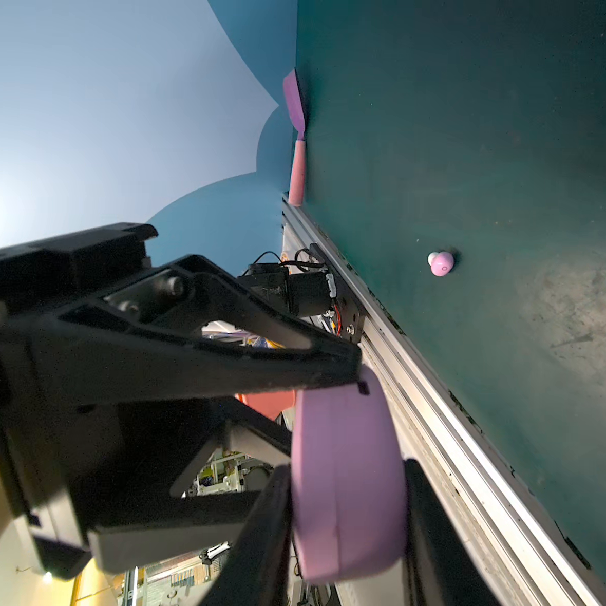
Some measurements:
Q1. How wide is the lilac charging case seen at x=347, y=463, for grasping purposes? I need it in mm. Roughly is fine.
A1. 25

